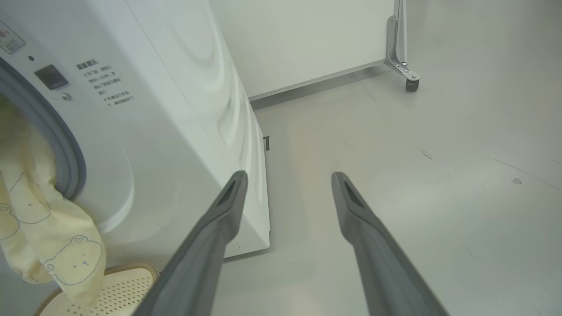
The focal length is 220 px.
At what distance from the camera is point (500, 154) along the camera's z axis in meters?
0.501

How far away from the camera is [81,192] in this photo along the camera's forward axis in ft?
0.999

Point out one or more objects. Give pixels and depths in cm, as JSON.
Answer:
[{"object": "grey gasket", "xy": [65, 145], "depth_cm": 24.4}, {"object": "castor", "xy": [411, 84], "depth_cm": 73.4}]

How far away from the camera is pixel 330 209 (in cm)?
51.8

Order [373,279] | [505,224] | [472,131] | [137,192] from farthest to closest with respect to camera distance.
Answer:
[472,131], [505,224], [137,192], [373,279]

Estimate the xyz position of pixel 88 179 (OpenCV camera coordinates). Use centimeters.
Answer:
(-25.9, 3.1, 29.0)

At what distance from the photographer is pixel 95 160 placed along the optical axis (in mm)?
269

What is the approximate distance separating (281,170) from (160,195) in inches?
15.29

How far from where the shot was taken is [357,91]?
0.836 meters

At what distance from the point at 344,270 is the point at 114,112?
44.1 centimetres

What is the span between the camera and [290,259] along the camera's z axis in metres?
0.457

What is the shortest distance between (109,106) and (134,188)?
0.123 meters

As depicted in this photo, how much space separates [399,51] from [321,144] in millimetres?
497

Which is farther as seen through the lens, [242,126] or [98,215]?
[242,126]

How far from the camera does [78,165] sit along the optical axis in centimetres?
26.8

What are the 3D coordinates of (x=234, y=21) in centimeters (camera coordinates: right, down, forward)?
(-13.2, -40.9, 64.8)

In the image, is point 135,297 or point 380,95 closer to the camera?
point 135,297

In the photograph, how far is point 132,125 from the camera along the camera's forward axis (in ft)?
0.723
